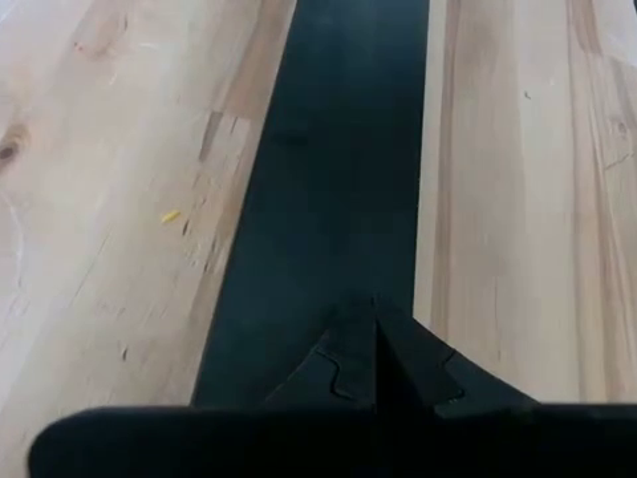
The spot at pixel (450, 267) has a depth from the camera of 13.8 cm.
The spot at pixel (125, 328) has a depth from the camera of 11.7 cm.
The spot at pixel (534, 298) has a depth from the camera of 13.9 cm.
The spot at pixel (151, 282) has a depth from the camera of 12.2 cm.
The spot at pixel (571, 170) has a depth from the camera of 16.2 cm.
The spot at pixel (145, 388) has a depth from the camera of 11.2 cm.
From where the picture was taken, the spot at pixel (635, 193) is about 16.3 cm away.
